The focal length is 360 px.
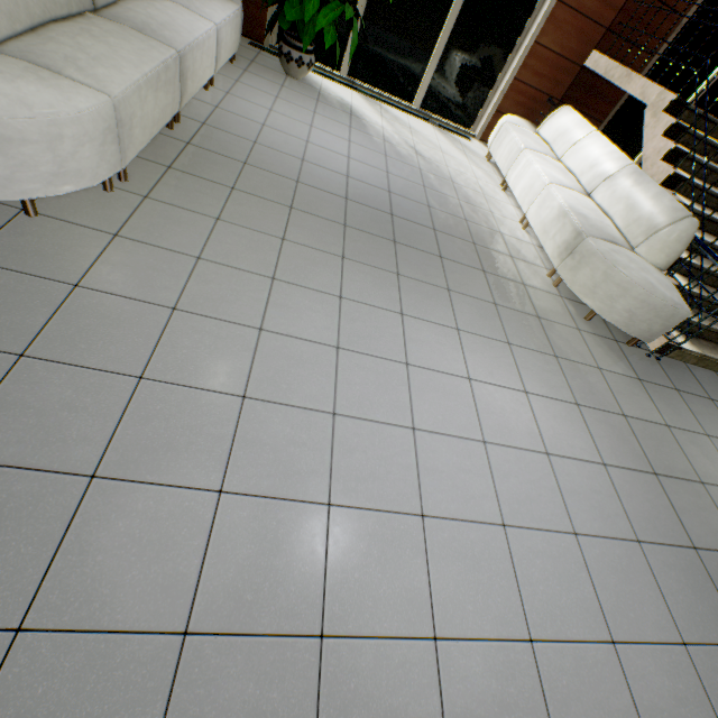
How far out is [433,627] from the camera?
1.56 m

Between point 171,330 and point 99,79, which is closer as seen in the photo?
point 171,330

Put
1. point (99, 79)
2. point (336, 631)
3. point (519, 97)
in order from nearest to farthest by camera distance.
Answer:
1. point (336, 631)
2. point (99, 79)
3. point (519, 97)

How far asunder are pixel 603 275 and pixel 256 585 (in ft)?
12.8

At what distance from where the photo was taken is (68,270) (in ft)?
6.61

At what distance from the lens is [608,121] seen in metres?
6.73

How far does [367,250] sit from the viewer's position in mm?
3184

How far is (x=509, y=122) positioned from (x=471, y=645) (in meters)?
6.89

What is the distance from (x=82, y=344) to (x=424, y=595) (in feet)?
6.65

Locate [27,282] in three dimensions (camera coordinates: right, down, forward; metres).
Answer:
(-1.74, -0.40, 1.89)

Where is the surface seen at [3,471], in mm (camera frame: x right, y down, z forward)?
(-1362, 432, 1377)

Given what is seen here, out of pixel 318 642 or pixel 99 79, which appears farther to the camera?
pixel 99 79

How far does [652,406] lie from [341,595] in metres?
3.27

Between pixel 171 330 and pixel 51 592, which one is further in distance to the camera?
pixel 171 330

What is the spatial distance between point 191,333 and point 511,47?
720 cm

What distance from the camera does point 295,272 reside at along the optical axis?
2.67m

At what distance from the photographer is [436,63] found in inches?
238

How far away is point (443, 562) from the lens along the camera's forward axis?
5.72 ft

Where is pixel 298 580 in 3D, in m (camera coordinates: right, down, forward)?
(-0.25, 0.92, 1.49)

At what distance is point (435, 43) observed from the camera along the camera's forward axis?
5879 millimetres

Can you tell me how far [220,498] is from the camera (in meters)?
1.58

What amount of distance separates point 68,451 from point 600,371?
3876mm

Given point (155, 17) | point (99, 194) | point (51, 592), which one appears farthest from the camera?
point (155, 17)
